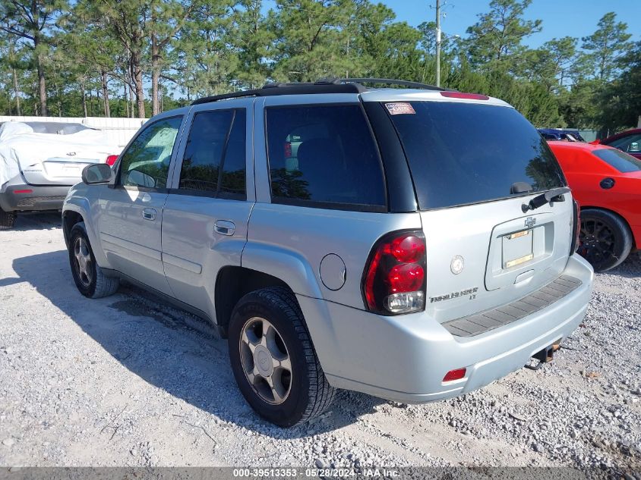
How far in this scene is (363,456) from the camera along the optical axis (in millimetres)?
2666

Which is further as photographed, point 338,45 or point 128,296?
point 338,45

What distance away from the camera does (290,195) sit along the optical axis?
2.75m

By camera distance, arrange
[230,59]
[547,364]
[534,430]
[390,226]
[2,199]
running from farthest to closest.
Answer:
[230,59] > [2,199] > [547,364] > [534,430] > [390,226]

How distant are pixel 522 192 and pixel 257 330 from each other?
5.42 feet

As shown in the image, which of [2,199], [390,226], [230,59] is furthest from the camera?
[230,59]

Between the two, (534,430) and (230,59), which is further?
(230,59)

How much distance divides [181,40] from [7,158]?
21.8m

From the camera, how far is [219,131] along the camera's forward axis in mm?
3312

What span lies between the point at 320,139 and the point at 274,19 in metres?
30.5

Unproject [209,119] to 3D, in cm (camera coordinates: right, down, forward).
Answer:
(-74, -80, 343)

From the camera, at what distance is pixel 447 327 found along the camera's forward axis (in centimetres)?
235

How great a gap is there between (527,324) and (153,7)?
28.1 meters

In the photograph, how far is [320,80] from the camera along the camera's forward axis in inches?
122

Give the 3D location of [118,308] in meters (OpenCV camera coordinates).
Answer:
(-1.89, 0.64, 4.80)

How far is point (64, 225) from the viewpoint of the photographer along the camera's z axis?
5439 millimetres

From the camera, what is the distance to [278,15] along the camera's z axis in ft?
98.9

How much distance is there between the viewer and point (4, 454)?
2.70 m

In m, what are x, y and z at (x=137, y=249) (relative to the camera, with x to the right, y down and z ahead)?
(-1.42, 0.07, 3.99)

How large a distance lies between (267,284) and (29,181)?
6.33 metres

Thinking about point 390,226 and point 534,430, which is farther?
point 534,430

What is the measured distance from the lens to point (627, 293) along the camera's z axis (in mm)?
5174

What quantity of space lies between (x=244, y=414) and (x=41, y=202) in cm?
632
